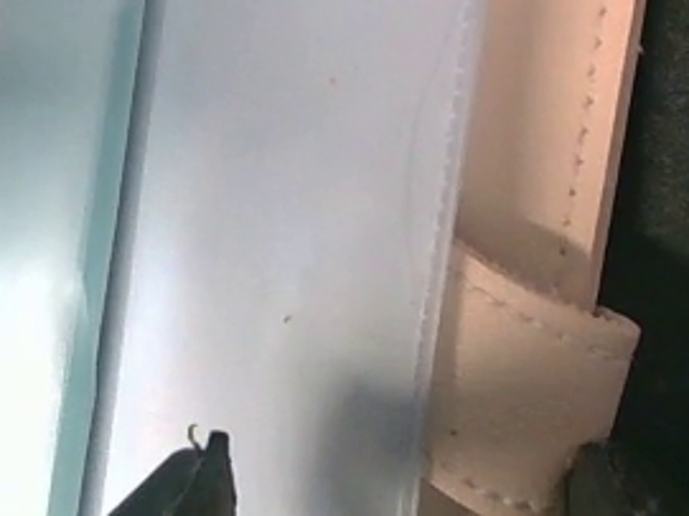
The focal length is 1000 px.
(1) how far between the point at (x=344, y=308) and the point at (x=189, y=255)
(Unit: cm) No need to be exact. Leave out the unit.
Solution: 2
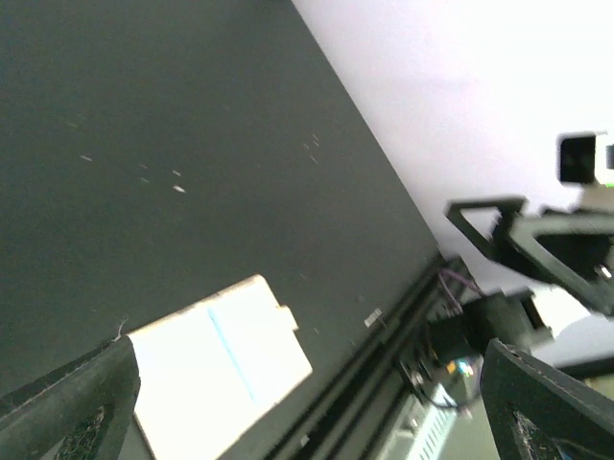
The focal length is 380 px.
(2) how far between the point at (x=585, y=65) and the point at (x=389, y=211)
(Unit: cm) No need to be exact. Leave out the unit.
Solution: 39
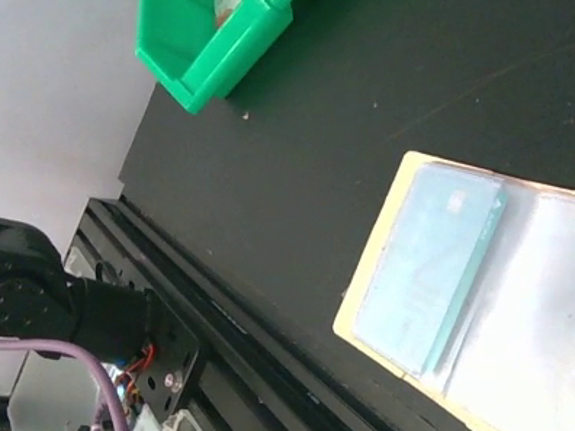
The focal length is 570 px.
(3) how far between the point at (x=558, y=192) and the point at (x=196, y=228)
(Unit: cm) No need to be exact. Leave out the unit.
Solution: 32
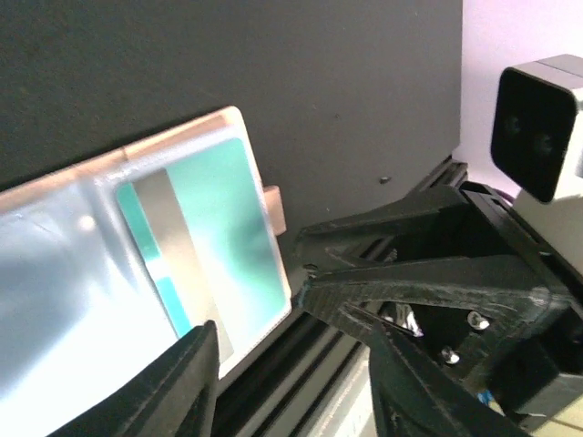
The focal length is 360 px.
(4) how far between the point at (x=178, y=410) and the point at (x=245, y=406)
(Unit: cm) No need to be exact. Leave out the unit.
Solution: 14
